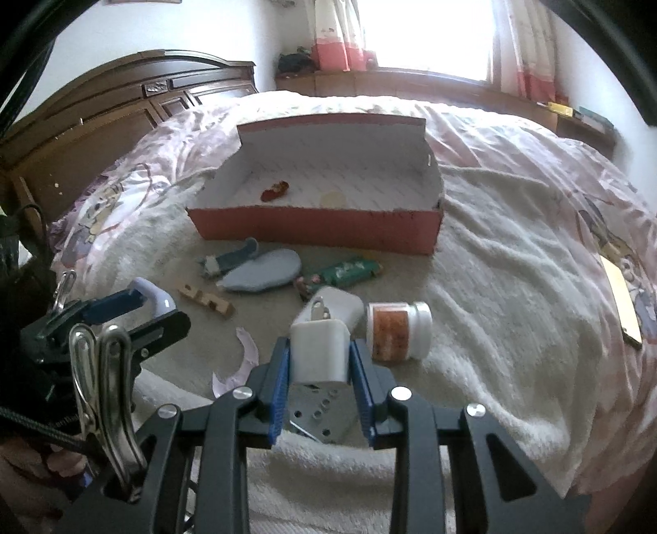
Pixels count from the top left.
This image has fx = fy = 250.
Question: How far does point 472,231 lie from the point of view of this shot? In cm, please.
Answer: 24.3 cm

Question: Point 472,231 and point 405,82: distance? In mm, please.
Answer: 2270 mm

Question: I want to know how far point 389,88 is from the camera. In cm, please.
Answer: 170.1 cm

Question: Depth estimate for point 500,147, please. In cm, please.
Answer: 33.6 cm

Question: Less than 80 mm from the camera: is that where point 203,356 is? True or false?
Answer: false

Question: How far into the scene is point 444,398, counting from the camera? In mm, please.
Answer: 149 mm

